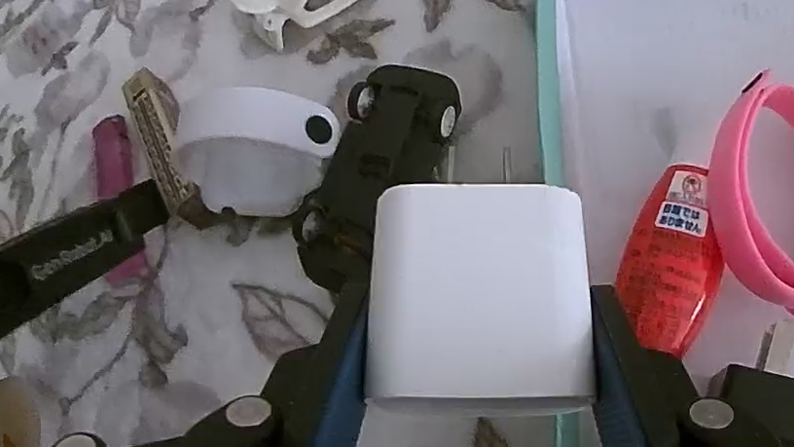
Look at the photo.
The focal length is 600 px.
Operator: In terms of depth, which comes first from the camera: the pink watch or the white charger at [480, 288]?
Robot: That would be the white charger.
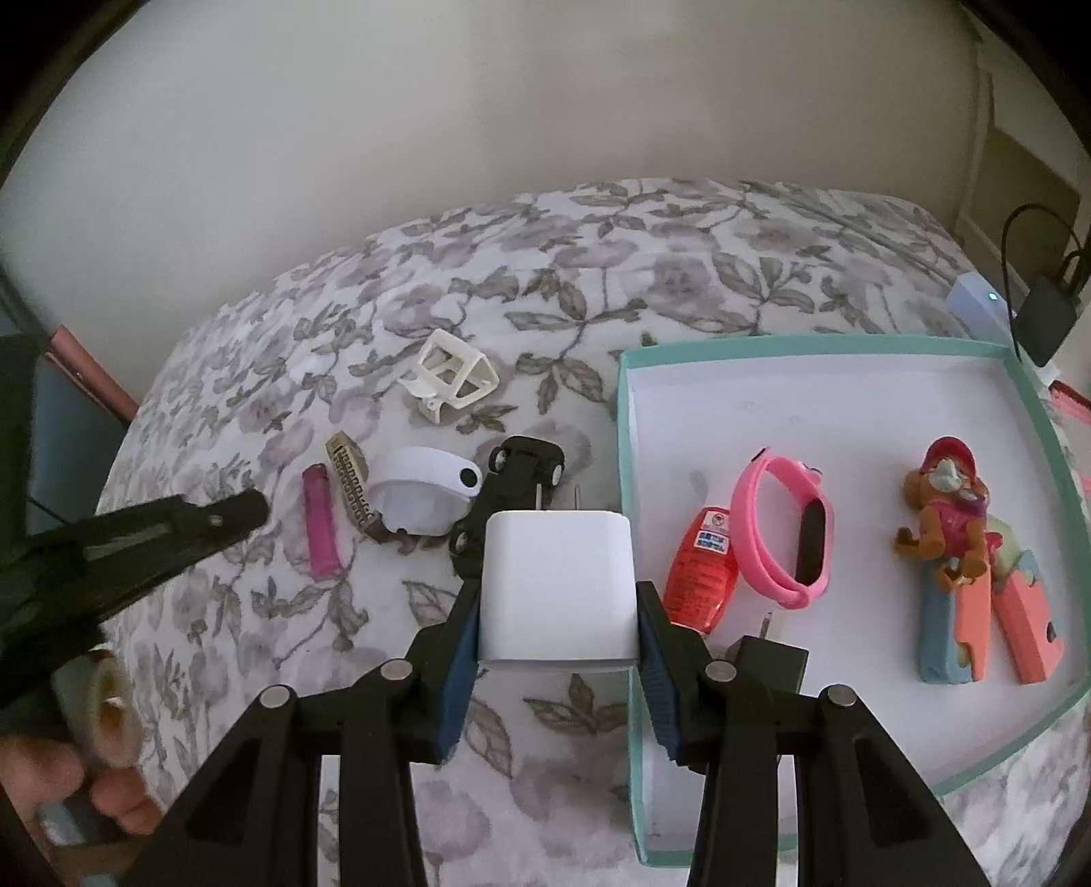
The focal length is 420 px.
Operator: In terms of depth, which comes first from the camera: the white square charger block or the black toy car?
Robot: That would be the white square charger block.
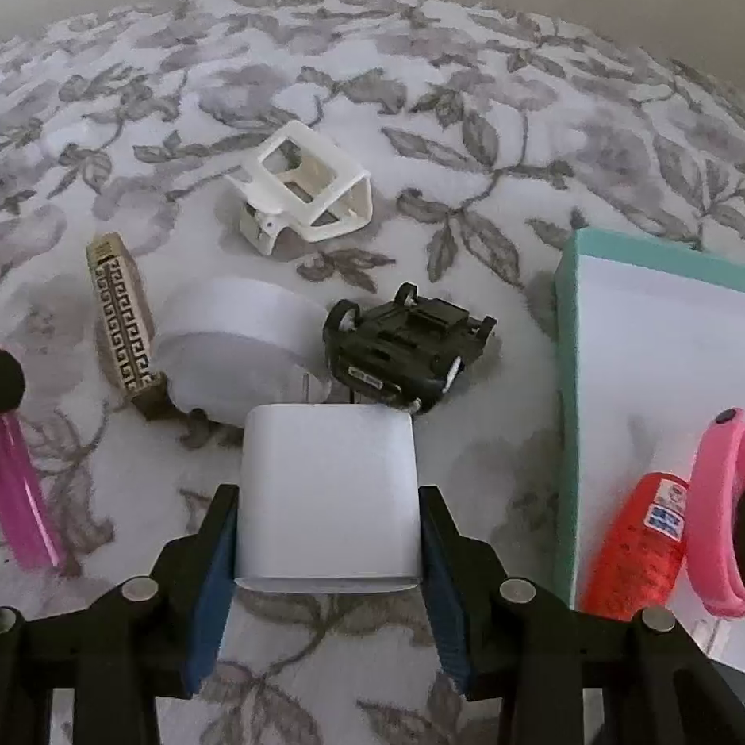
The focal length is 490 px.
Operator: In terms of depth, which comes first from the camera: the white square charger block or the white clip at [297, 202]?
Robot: That would be the white square charger block.
